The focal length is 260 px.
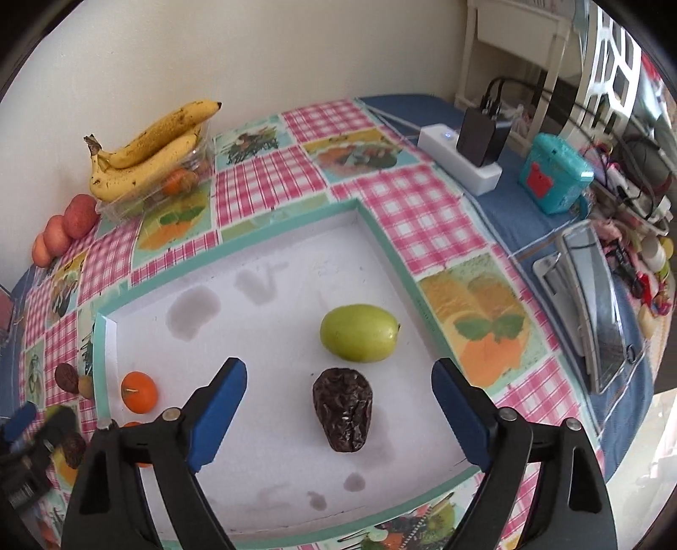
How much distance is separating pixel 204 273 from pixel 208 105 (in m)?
0.222

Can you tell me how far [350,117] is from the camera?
1.110 feet

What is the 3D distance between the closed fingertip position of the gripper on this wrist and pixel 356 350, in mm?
25

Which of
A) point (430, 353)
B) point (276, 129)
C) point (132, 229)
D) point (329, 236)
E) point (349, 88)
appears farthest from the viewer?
point (349, 88)

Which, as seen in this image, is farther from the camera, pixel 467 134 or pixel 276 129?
pixel 276 129

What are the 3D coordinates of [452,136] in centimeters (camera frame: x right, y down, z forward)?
(14.8, -19.9, 26.7)

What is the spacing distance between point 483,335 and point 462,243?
0.090 metres

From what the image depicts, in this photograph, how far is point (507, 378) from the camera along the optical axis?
0.543 feet

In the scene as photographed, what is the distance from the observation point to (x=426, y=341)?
0.179m

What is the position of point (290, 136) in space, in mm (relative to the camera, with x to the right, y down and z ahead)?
(-67, -224, 325)

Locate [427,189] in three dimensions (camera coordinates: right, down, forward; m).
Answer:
(0.095, -0.107, 0.247)

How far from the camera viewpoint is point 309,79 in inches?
13.00

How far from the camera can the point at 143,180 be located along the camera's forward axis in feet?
0.746

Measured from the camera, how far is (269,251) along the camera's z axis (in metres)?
0.223

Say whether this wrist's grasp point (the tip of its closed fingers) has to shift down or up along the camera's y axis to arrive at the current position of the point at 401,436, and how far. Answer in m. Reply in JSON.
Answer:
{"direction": "down", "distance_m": 0.063}

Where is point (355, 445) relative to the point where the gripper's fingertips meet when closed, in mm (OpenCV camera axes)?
(10, 57, 9)

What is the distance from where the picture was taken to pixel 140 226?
0.262 metres

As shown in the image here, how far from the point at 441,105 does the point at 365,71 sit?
15.8 centimetres

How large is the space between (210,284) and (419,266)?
0.606 ft

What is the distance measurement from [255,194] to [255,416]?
216 mm

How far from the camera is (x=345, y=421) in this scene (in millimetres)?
137

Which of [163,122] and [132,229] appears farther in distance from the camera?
[132,229]

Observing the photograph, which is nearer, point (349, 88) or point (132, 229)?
point (132, 229)

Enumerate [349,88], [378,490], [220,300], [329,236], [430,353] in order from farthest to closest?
[349,88], [329,236], [220,300], [430,353], [378,490]

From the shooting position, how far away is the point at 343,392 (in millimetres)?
141

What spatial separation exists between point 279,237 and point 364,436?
0.168 m

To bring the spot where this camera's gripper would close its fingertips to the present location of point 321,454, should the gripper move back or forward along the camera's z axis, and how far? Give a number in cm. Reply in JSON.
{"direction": "forward", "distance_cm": 2.2}
